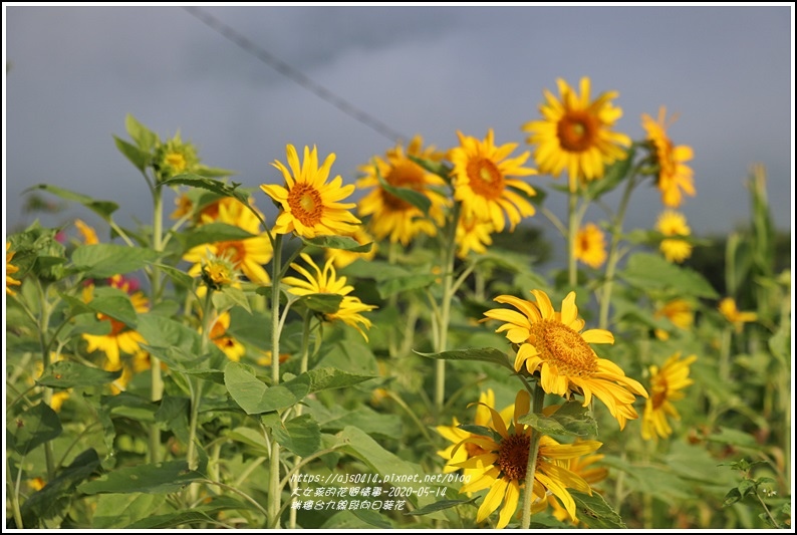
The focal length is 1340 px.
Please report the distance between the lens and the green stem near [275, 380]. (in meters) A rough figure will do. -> 1.5
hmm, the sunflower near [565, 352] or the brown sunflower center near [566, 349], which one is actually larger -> sunflower
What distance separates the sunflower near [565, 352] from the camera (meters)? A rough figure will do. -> 1.4
